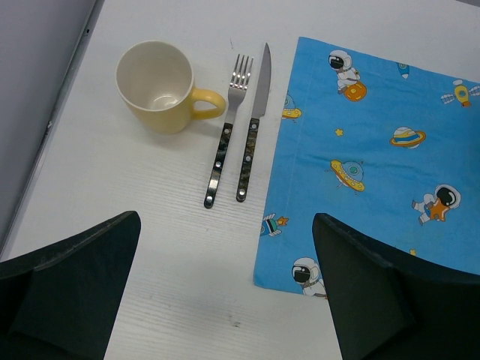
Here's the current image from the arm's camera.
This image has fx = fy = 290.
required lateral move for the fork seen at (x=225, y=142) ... left
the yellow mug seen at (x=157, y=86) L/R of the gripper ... left
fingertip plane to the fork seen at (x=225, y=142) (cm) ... 20.6
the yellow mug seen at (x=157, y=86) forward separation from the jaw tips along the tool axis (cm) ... 25.2
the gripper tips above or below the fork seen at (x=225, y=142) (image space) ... below
